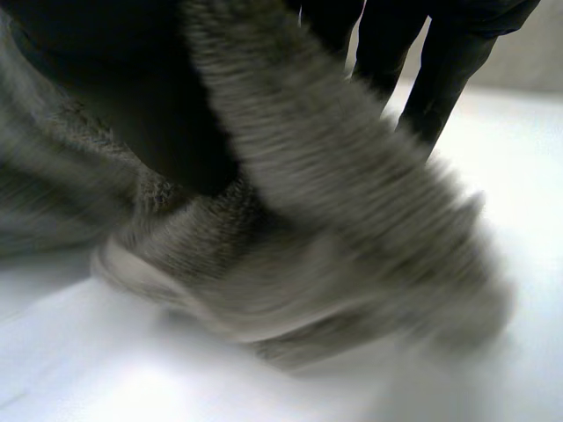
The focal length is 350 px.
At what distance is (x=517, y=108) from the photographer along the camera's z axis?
460mm

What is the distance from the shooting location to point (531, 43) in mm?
511

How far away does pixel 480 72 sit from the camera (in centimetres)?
57.0
